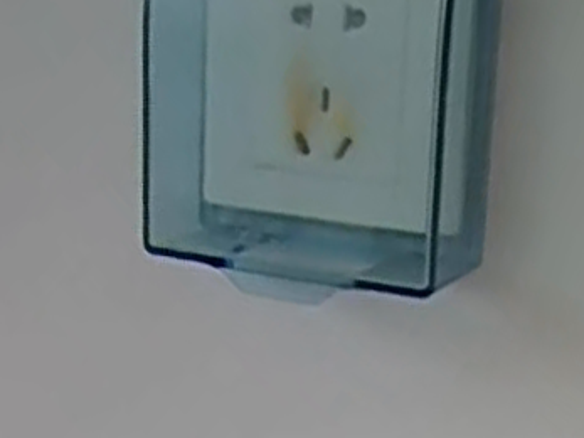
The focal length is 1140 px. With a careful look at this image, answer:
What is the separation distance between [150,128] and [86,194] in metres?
0.170

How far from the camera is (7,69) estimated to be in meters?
0.396

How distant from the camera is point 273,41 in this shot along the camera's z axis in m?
0.353

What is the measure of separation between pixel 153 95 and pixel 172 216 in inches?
1.53

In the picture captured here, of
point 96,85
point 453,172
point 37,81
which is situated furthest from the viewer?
point 96,85

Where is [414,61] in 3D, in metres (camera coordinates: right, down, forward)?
(0.036, -0.046, 0.332)

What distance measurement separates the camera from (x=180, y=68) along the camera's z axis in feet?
1.163

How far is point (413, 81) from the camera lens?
0.334 metres

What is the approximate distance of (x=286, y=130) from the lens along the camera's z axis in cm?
34.6

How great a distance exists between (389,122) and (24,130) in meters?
0.156

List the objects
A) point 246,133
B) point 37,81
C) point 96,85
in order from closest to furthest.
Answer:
point 246,133, point 37,81, point 96,85

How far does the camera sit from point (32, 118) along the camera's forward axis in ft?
1.422

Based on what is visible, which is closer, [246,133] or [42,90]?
[246,133]

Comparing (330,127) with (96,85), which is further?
(96,85)

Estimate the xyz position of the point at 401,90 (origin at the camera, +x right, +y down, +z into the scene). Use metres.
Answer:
(0.032, -0.038, 0.334)

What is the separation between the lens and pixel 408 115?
33.6 cm

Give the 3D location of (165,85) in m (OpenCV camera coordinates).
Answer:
(-0.038, -0.040, 0.349)

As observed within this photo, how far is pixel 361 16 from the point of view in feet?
1.101

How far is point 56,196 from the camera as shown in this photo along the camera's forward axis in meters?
0.480

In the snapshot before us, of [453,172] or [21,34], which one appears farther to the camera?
[21,34]

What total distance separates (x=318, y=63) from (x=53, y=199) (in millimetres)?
183

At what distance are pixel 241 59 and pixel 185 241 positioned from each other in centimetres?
6.0

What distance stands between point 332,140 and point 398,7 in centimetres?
4.5
